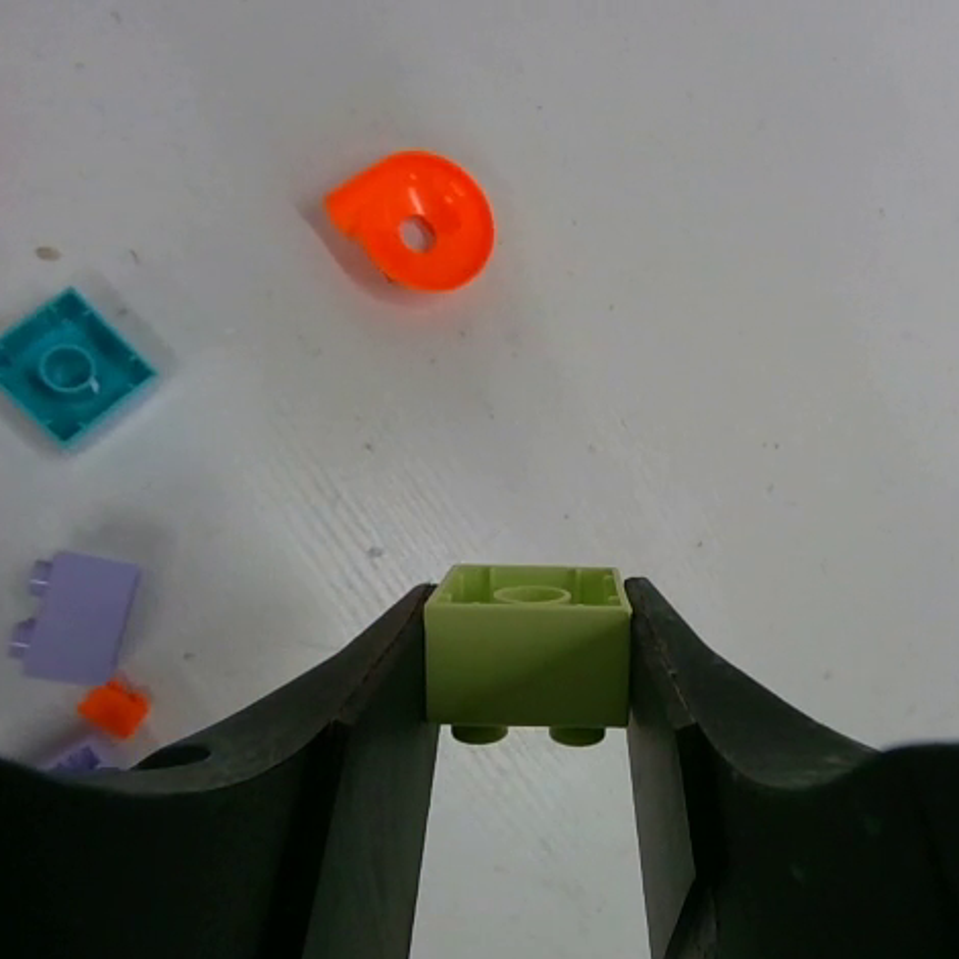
If a tracker's offset is estimated x minus true x (rightward positive), and it put the estimate on the lime green block near column 529, row 643 when the truth was the purple lego block near column 72, row 641, is the offset positive or negative? Format: JSON
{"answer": "positive"}
Would turning the camera right swing it away from or toward the purple lego block near column 72, row 641? Format: JSON
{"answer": "away from"}
To bring the camera into contact with one of the lime green block near column 529, row 643 or the purple lego block near column 72, row 641, which needs more travel? Format: JSON
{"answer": "the purple lego block"}
With two side-by-side cameras at this spot, which would have the bigger pixel offset between views: the lime green block near column 529, row 643 or the purple lego block near column 72, row 641? Format: JSON
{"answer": "the lime green block"}
